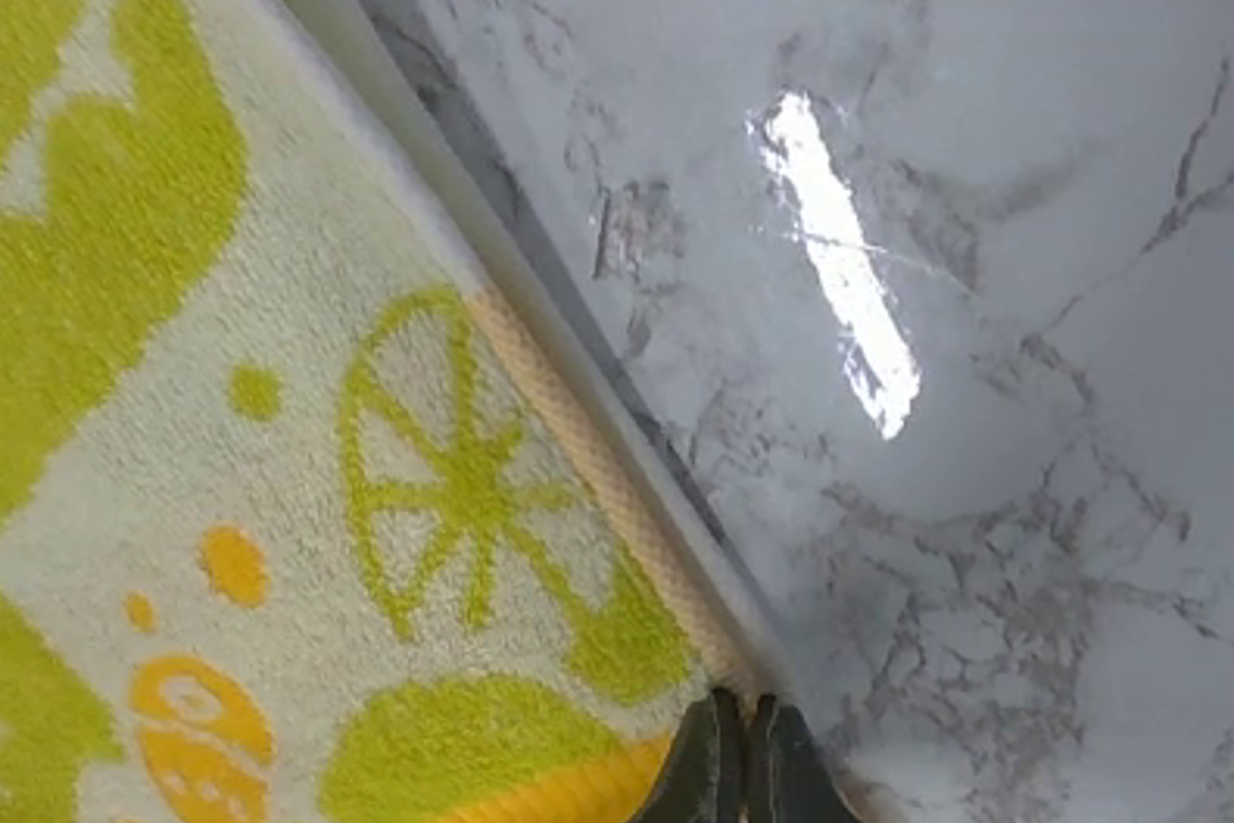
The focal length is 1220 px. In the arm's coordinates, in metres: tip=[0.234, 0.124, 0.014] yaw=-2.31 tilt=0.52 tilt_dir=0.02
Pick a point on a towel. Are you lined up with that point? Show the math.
Towel: pixel (232, 603)
Going straight down, the gripper lands at: (760, 712)
Offset right in the picture ≈ -0.081 m
Offset up in the picture ≈ 0.002 m
Picture right, in the arm's axes = (cos(yaw), sin(yaw)) = (cos(-2.31), sin(-2.31)) = (-0.674, -0.739)
Picture up, in the arm's axes = (-sin(yaw), cos(yaw)) = (0.739, -0.674)
Move = offset right × picture right + offset up × picture up = -0.081 × (-0.674, -0.739) + 0.002 × (0.739, -0.674) = (0.056, 0.059) m
New position = tip + move = (0.234, 0.124) + (0.056, 0.059) = (0.290, 0.183) m
Distance to move = √(0.056² + 0.059²) = 0.081 m
Lined up (within 0.02 m)? 0.081 ≥ 0.02, so no
